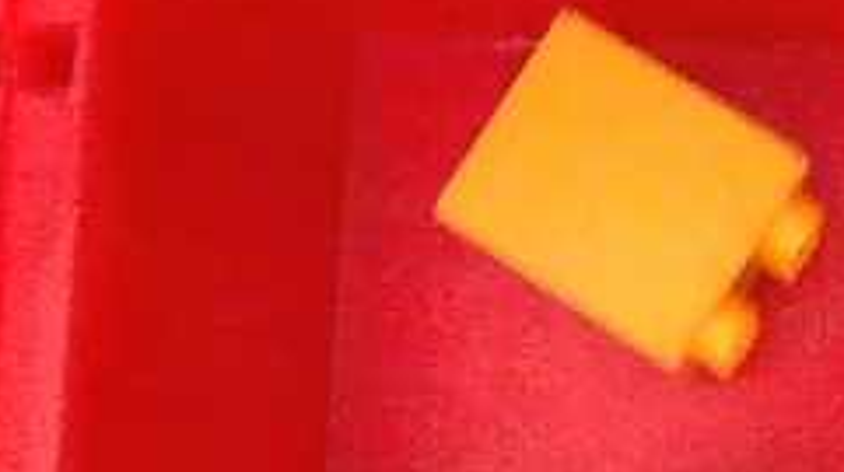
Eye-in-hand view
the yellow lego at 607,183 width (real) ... 3.9 cm
